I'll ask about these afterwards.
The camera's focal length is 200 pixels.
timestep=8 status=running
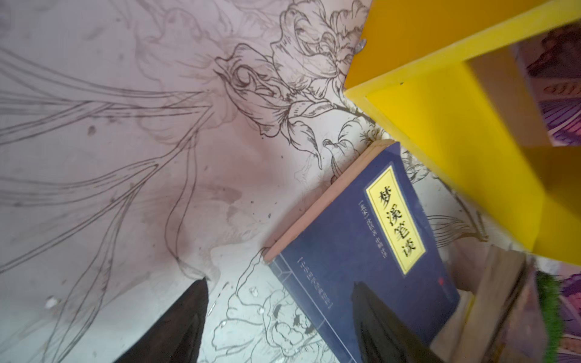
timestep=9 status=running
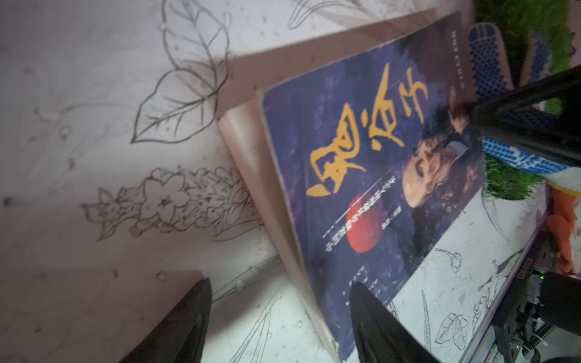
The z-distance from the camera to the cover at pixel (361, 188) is 11.3 centimeters.
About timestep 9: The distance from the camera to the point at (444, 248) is 19.5 centimeters.
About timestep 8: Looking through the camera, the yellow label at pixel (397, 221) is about 17.5 centimeters away.
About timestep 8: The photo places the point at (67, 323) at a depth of 9.0 centimeters.
